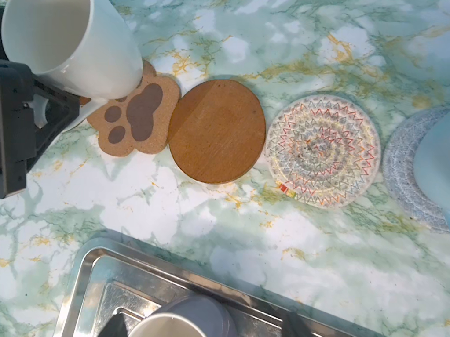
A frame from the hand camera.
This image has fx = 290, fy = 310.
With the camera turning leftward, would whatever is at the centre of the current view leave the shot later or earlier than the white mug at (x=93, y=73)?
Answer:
earlier
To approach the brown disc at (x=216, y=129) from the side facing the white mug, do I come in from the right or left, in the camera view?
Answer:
left
